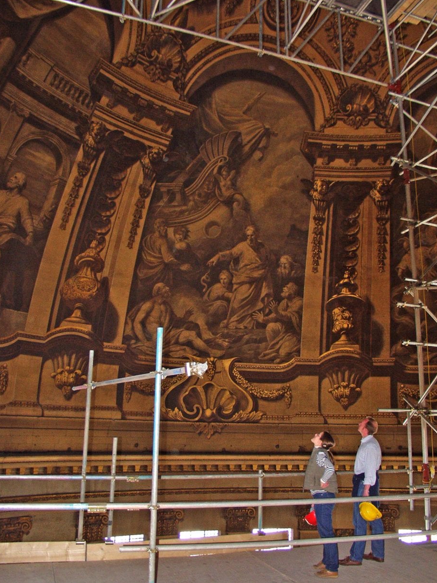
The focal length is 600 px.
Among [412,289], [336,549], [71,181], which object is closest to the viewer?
[336,549]

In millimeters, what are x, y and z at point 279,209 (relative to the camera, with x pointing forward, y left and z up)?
(13109, -1344, 1783)

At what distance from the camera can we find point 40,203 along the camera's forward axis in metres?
11.0

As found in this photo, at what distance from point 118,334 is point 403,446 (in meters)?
6.44

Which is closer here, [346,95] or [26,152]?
[26,152]

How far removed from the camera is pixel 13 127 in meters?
10.4

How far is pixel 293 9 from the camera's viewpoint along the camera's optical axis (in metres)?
11.6

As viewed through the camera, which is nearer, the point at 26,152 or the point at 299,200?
the point at 26,152

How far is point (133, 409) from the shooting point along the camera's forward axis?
11.7 meters

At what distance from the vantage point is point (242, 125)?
12763 millimetres

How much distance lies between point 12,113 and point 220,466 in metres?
7.59

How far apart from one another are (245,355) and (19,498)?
5189 mm

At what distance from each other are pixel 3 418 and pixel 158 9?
772 cm

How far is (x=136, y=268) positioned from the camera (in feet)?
39.6

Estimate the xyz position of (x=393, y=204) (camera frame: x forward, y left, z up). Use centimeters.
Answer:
(1323, -387, 191)

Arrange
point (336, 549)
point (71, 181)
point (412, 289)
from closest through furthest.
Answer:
1. point (336, 549)
2. point (412, 289)
3. point (71, 181)

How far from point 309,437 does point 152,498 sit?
316 inches

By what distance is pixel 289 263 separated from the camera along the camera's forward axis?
13.1 metres

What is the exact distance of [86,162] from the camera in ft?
37.3

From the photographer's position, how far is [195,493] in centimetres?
1170

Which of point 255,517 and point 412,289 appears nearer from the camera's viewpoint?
point 412,289

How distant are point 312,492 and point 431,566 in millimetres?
1645

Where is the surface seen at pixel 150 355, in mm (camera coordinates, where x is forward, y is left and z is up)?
(12026, 1368, -1292)
